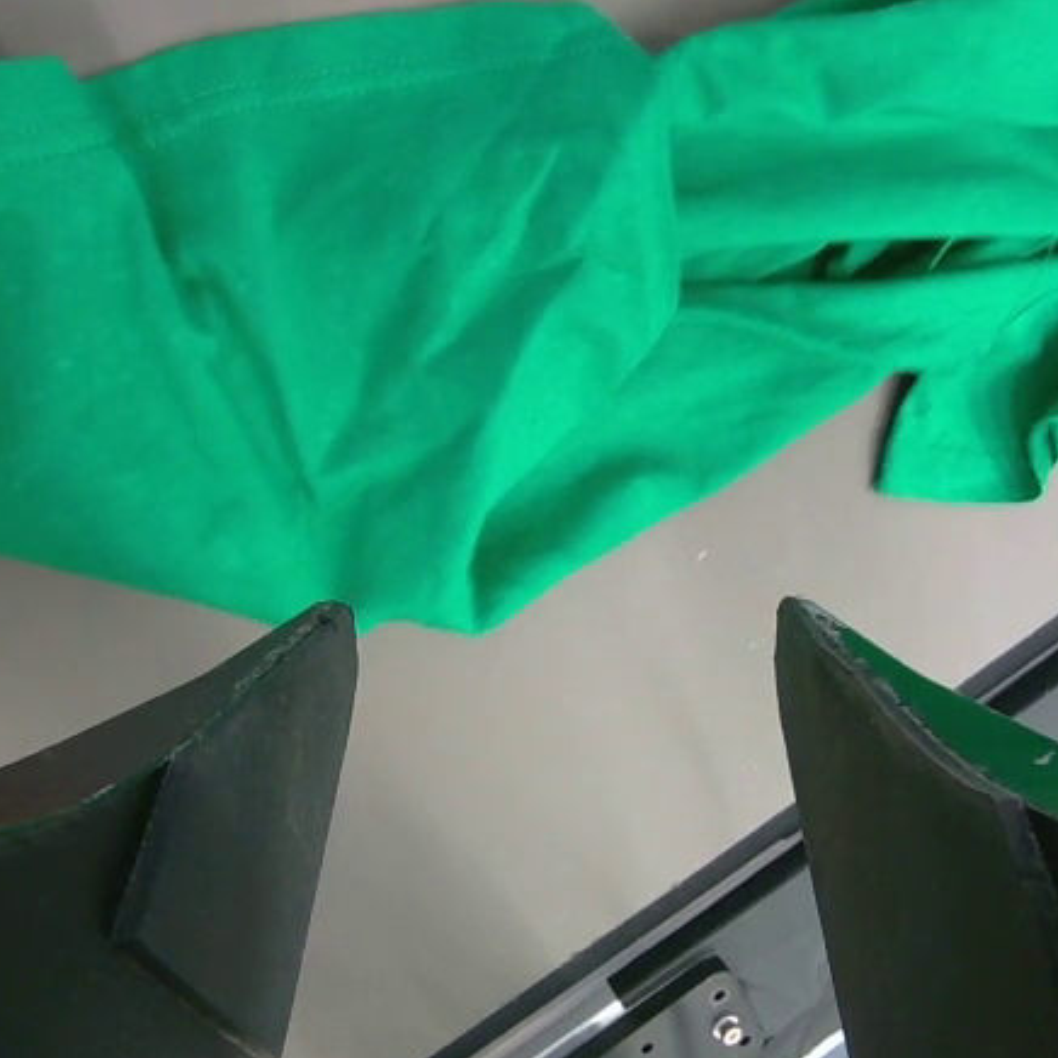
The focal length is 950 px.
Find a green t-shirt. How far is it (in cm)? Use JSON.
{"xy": [374, 357], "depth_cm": 26.0}
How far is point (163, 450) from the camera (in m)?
0.244
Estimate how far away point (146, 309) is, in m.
0.236
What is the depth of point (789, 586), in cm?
38.0
